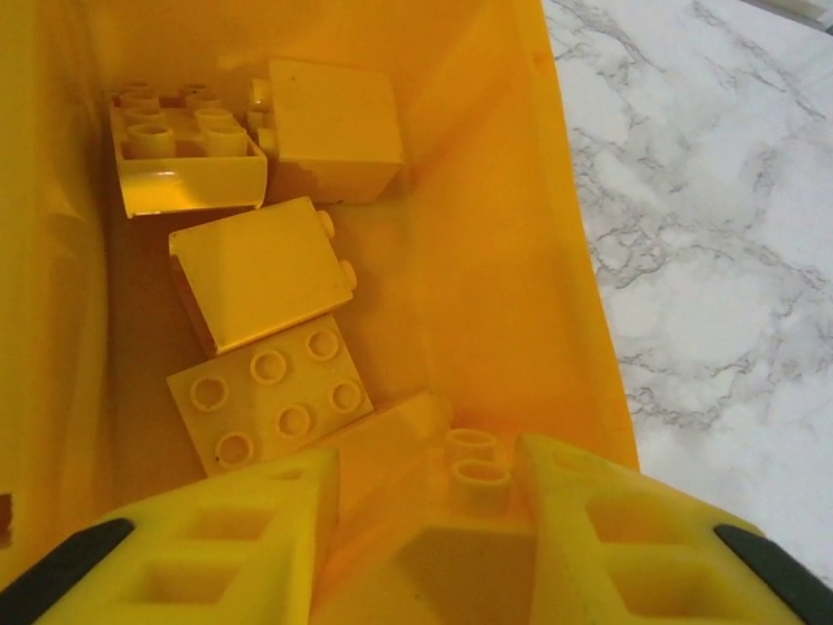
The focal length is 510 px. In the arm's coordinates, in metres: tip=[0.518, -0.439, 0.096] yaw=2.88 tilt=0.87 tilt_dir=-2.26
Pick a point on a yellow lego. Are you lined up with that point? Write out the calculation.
Yellow lego: at (475, 521)
Going straight down, the gripper lands at: (419, 469)
Gap right in the picture: about -0.001 m
Gap up in the picture: about -0.007 m
Picture right, in the arm's axes = (cos(yaw), sin(yaw)) = (cos(2.88), sin(2.88)) = (-0.966, 0.259)
Picture up, in the arm's axes = (-sin(yaw), cos(yaw)) = (-0.259, -0.966)
Move = gap right * picture right + gap up * picture up = -0.001 * (-0.966, 0.259) + (-0.007) * (-0.259, -0.966) = (0.003, 0.007) m
Target = tip + move = (0.518, -0.439) + (0.003, 0.007) = (0.521, -0.432) m
Length of the move = sqrt(0.003^2 + 0.007^2) = 0.008 m
Lined up (within 0.02 m)? 0.008 < 0.02, so yes
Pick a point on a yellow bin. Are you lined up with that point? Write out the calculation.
Yellow bin: at (521, 195)
Going straight down, the gripper lands at: (419, 469)
Gap right in the picture: about 0.034 m
Gap up in the picture: about 0.068 m
Picture right, in the arm's axes = (cos(yaw), sin(yaw)) = (cos(2.88), sin(2.88)) = (-0.966, 0.259)
Picture up, in the arm's axes = (-sin(yaw), cos(yaw)) = (-0.259, -0.966)
Move = gap right * picture right + gap up * picture up = 0.034 * (-0.966, 0.259) + 0.068 * (-0.259, -0.966) = (-0.050, -0.057) m
Target = tip + move = (0.518, -0.439) + (-0.050, -0.057) = (0.468, -0.496) m
Length of the move = sqrt((-0.050)^2 + (-0.057)^2) = 0.076 m
Lined up (within 0.02 m)? 0.076 >= 0.02, so no
